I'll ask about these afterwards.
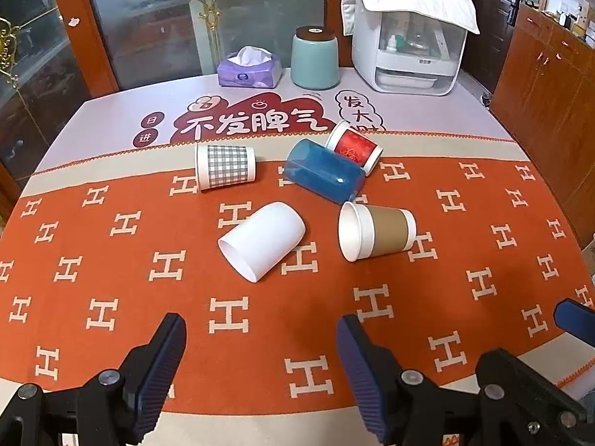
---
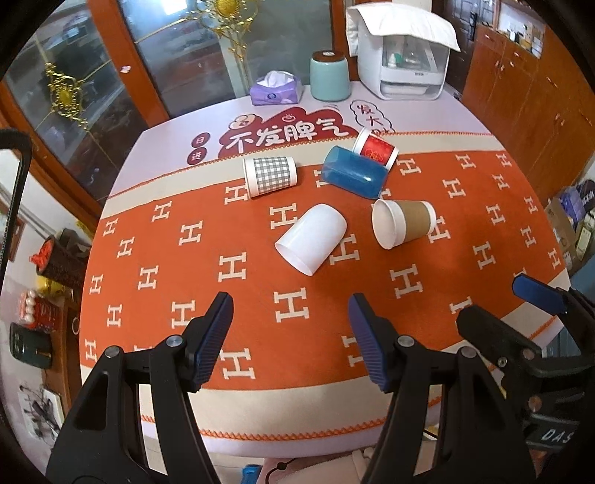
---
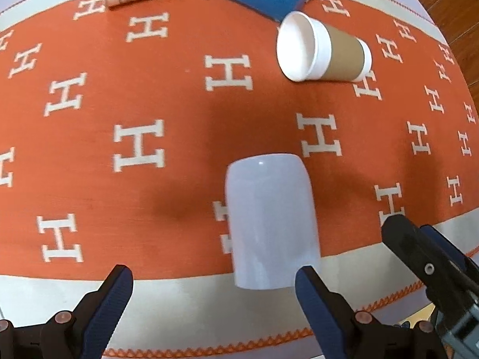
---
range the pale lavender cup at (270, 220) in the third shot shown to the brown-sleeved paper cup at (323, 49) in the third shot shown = 16 cm
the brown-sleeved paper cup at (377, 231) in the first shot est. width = 6 cm
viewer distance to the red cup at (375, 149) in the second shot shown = 38 cm
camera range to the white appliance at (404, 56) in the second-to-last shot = 44 cm
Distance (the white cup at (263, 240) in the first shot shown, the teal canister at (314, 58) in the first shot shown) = 47 cm
